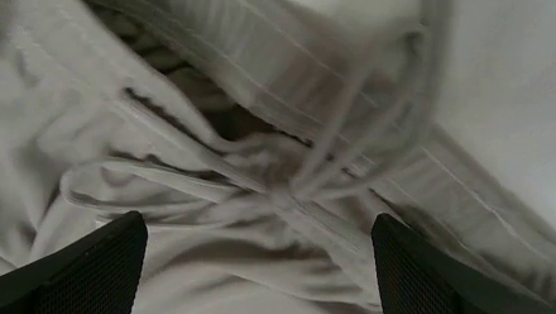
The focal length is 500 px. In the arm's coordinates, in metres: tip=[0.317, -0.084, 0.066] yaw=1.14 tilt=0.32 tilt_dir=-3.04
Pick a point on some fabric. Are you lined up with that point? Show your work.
Fabric: pixel (124, 75)
Spot straight below the gripper: (285, 132)
Offset right in the image ≈ -0.052 m
Offset up in the image ≈ 0.028 m
Image right, in the arm's axes = (cos(yaw), sin(yaw)) = (cos(1.14), sin(1.14)) = (0.418, 0.909)
Image up, in the arm's axes = (-sin(yaw), cos(yaw)) = (-0.909, 0.418)
Move = offset right × image right + offset up × image up = -0.052 × (0.418, 0.909) + 0.028 × (-0.909, 0.418) = (-0.047, -0.036) m
Goal = tip + move = (0.317, -0.084) + (-0.047, -0.036) = (0.270, -0.120) m
Distance to move = √((-0.047)² + (-0.036)²) = 0.059 m
Lined up (within 0.02 m)? 0.059 ≥ 0.02, so no
